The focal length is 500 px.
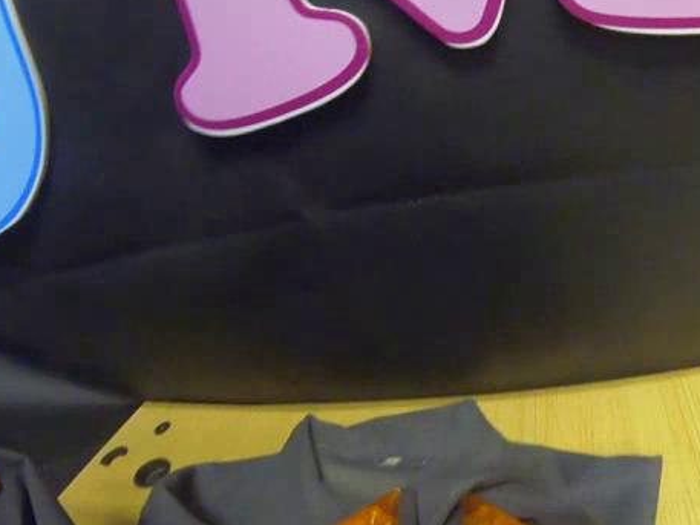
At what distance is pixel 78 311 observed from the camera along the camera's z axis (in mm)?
445

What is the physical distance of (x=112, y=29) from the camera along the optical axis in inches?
9.61

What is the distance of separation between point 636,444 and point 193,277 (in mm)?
375

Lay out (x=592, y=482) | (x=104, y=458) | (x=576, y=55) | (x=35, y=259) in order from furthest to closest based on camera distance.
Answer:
(x=104, y=458) > (x=35, y=259) > (x=592, y=482) > (x=576, y=55)

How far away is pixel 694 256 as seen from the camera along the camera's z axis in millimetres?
258

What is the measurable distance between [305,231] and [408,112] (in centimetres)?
11.3

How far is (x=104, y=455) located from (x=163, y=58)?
578mm

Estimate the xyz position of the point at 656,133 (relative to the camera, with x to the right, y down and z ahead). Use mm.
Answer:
(155, -79, 212)

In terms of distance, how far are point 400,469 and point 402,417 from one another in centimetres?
6.1

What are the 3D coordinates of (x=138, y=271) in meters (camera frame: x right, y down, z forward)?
(-0.175, 0.007, 0.383)

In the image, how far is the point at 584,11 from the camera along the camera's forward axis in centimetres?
18.1

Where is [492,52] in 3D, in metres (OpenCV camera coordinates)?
(0.064, -0.114, 0.209)

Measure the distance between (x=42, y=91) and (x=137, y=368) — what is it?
357mm

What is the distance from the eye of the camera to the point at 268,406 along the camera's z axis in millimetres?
545

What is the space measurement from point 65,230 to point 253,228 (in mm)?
181

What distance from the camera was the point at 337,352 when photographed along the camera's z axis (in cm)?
40.9

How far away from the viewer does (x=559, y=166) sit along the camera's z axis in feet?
0.791

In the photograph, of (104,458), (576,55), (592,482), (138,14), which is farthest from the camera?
(104,458)

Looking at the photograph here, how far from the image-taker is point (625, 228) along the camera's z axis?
0.847 ft

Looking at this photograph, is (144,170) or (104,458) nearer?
(144,170)

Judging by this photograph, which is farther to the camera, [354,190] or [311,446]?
[311,446]

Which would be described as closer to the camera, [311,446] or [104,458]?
[311,446]

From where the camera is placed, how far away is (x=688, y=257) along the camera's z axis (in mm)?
260
